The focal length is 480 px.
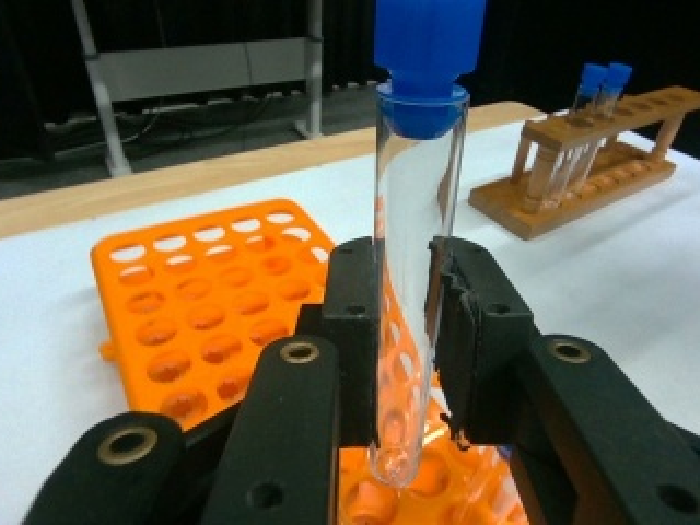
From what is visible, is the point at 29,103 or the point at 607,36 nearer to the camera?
the point at 607,36

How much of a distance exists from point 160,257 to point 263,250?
57 millimetres

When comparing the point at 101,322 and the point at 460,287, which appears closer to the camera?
the point at 460,287

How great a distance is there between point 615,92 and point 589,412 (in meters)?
0.372

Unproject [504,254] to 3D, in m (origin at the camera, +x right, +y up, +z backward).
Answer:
(0.119, 0.006, -0.364)

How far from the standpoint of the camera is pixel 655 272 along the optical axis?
1.171 feet

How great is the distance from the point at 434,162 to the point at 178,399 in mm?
164

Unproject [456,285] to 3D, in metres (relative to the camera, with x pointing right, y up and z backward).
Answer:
(0.018, -0.004, -0.080)

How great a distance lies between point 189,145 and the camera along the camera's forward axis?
1.889 meters

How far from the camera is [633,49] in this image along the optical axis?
1036 millimetres

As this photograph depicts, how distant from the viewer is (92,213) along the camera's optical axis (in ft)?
1.341

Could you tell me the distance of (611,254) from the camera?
1.222 ft

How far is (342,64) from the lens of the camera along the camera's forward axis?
7.996ft

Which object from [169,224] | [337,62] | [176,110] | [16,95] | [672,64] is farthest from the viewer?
[337,62]

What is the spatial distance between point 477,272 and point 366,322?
0.071ft

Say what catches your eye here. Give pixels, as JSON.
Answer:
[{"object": "clear test tube", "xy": [416, 272]}]

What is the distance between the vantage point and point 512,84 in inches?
54.39

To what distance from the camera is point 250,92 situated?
7.427 ft
